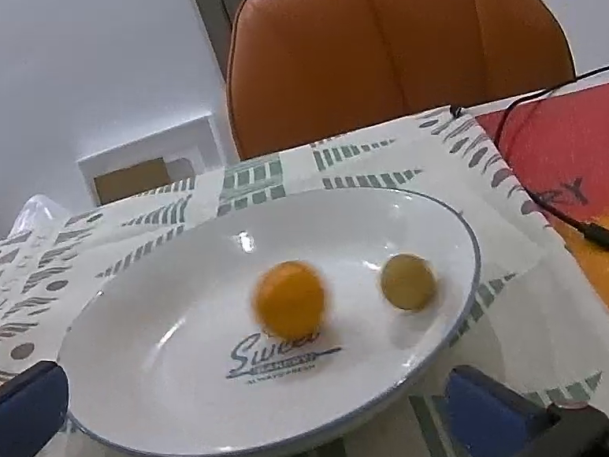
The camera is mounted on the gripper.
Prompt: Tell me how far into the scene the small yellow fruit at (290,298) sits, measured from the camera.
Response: roughly 269 mm

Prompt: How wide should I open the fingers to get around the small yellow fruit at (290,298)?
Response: roughly 34 mm

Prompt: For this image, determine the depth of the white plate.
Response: roughly 295 mm

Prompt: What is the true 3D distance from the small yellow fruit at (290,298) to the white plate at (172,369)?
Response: roughly 75 mm

